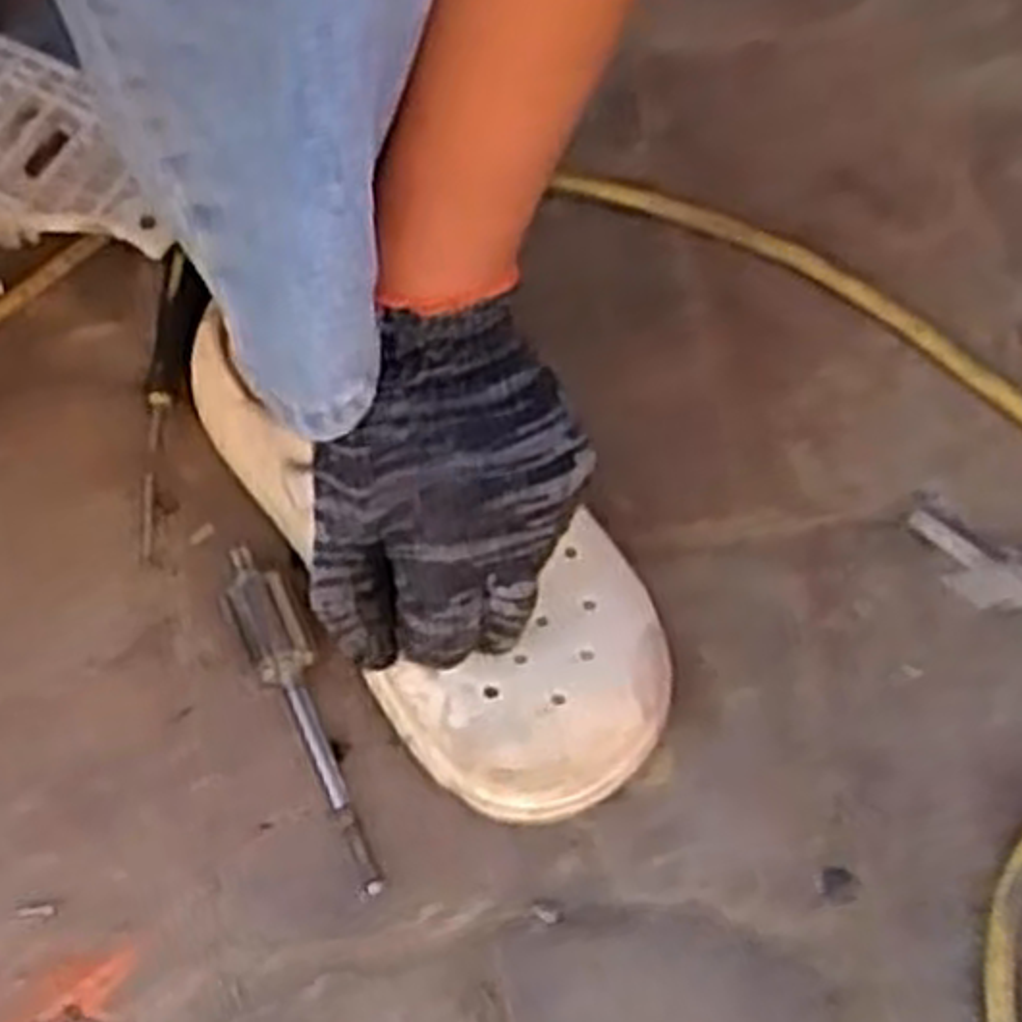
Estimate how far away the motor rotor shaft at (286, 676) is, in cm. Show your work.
Endpoints: (239, 547), (378, 896)
Real size ≈ 14.4 cm
Size in pixels = sqrt((378 - 239)^2 + (896 - 547)^2) = 376 px
Focal length ≈ 1470 px
Depth = focal length * real size / size in pixels = 1470 * 14.4 / 376 = 56.3 cm
